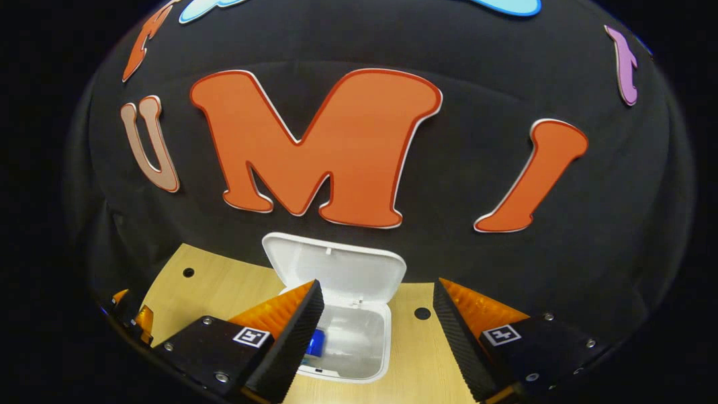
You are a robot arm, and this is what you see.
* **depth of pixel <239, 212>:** 0.380 metres
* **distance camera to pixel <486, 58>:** 0.160 metres
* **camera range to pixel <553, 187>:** 0.278 metres
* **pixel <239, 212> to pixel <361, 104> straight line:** 0.323 metres
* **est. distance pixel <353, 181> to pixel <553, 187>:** 0.365 metres
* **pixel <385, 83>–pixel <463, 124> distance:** 0.114 metres
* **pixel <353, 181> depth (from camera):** 0.305 metres
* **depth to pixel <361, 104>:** 0.220 metres
